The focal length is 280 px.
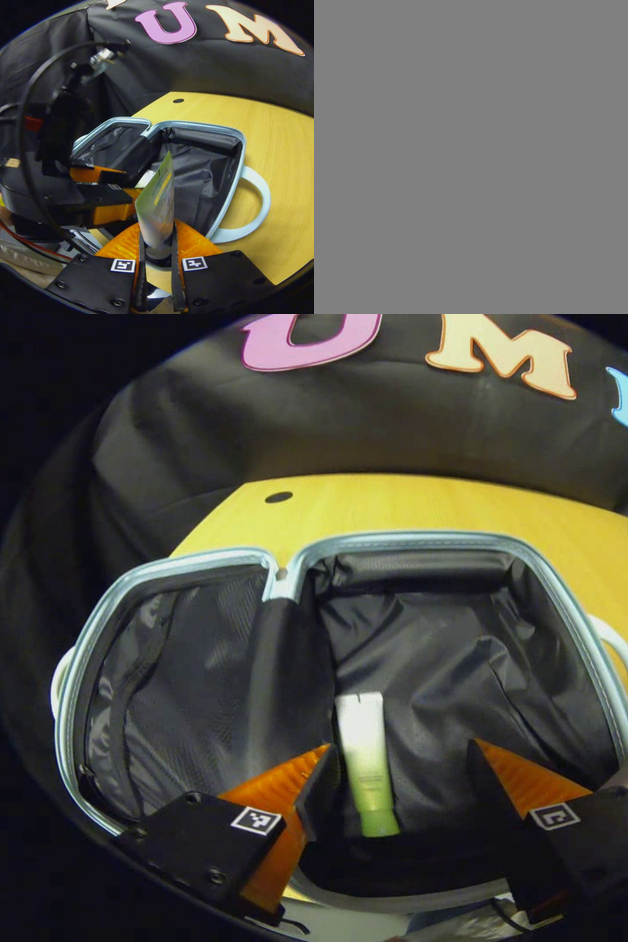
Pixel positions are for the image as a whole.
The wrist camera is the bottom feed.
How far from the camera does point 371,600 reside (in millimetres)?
263

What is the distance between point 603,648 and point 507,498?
478 mm

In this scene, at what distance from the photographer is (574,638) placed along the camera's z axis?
0.141 m

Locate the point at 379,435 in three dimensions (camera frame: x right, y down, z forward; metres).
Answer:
(0.094, -0.449, 0.436)

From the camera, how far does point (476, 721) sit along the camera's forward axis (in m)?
0.171

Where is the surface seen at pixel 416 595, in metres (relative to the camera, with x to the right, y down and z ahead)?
(0.099, -0.037, 0.258)

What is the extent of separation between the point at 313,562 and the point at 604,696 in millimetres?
266

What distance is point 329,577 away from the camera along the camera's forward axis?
0.258m

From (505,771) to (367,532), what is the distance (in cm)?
23.1

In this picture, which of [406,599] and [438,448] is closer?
[406,599]

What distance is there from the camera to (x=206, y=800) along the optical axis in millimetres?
76

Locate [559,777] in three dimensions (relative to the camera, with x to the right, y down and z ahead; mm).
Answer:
(89, 69, 61)

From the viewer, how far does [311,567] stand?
244 mm

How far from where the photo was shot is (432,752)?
166 millimetres

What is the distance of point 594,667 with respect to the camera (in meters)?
0.118

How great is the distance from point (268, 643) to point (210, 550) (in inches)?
6.12

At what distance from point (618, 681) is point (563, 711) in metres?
0.052

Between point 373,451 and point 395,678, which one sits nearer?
point 395,678

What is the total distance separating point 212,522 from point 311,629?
41.0 centimetres

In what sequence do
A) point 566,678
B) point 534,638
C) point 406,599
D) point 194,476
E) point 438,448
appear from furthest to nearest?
point 194,476 → point 438,448 → point 406,599 → point 534,638 → point 566,678

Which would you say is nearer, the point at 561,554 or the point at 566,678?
the point at 566,678

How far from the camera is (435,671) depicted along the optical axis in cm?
20.4

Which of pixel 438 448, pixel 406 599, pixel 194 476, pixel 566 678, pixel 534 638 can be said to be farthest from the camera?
pixel 194 476
